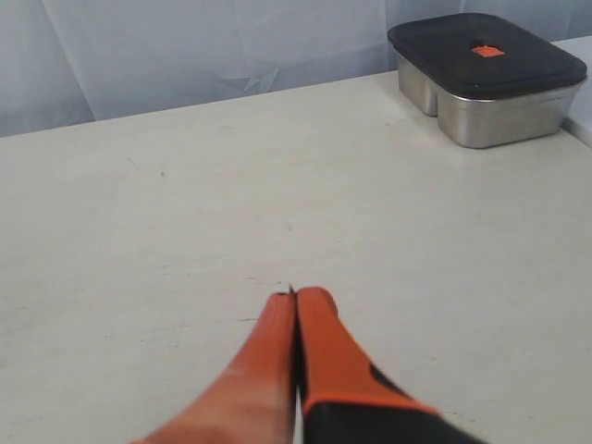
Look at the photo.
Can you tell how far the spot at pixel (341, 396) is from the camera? Close to 7.1 cm.
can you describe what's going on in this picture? a mostly empty, pale surface with a few scuffs and marks stretches out in front of the camera. a metal container with a black lid sits toward the back right, and a greyish sheet-like backdrop runs behind. orange and black gripper fingers poke in at the bottom.
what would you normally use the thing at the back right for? it looks like a container for storing things such as food.
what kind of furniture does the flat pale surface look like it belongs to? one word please table
